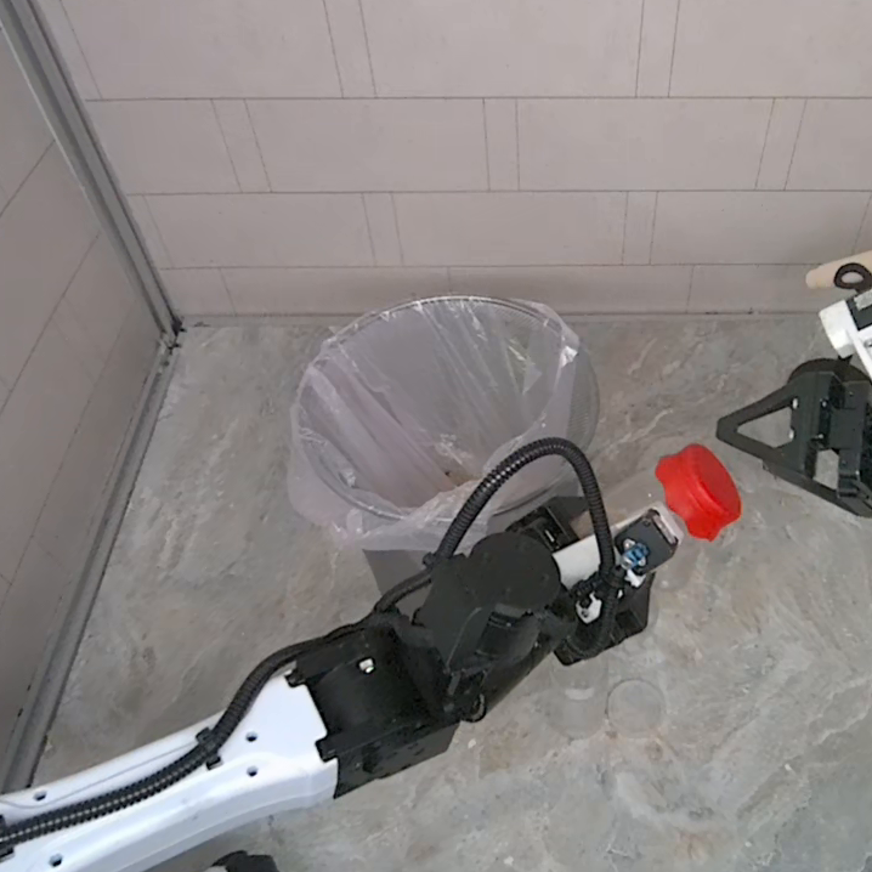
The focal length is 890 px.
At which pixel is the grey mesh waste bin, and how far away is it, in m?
(401, 411), 0.895 m
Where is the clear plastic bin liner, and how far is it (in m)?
(398, 411), 0.889 m
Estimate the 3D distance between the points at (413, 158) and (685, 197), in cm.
34.1
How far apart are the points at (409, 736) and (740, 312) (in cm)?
89.0
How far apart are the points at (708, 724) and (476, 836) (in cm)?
24.4
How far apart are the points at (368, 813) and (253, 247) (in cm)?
70.6
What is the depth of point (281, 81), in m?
0.987
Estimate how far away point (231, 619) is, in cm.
94.0
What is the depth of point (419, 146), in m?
1.063
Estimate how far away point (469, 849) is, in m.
0.804
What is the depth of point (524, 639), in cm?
52.3
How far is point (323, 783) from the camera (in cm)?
48.8
